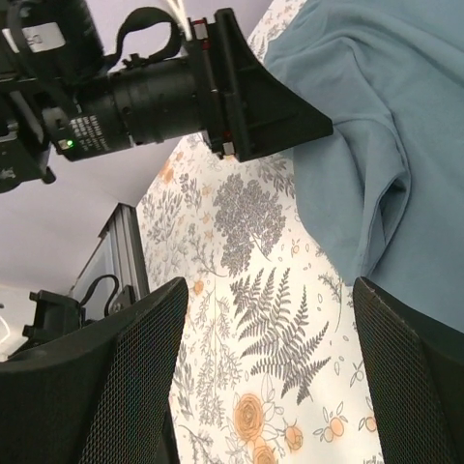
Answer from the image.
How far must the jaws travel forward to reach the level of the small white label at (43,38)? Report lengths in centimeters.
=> 14.5 cm
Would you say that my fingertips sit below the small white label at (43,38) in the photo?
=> Yes
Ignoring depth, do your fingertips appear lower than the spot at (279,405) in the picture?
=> No
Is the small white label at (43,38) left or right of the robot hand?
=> Left
